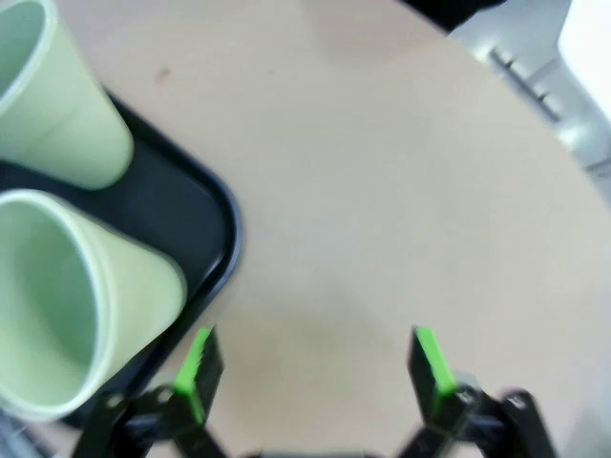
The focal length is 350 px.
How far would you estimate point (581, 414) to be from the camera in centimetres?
29.7

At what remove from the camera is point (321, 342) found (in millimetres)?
267

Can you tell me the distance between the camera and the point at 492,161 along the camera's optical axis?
11.92 inches

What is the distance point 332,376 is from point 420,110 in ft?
0.817

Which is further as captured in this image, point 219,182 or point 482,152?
point 482,152

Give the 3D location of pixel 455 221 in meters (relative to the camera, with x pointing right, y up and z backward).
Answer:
(0.133, 0.018, -0.291)

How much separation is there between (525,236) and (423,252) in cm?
12.2

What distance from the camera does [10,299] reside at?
12.5cm

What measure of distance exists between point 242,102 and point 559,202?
1.137 ft

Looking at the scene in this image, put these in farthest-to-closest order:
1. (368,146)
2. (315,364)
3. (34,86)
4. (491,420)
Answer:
(368,146) > (315,364) > (34,86) > (491,420)

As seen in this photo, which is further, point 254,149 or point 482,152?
point 482,152

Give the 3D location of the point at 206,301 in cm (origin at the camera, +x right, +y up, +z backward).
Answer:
(-7.5, -4.5, -25.0)

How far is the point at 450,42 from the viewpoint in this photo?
1.029 feet

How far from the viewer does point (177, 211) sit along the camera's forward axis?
0.845 ft

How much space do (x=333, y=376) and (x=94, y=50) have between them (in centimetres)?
38.2

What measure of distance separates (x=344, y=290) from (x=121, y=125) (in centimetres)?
21.8

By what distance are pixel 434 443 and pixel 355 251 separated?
0.667ft

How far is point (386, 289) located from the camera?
0.277m

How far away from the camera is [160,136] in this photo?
25.1 cm

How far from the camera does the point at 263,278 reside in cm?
26.5

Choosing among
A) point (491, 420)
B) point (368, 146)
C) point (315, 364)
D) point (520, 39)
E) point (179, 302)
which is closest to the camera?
point (491, 420)

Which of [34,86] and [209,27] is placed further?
[209,27]

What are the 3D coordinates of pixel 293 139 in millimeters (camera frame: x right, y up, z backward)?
(-11, 85, -278)
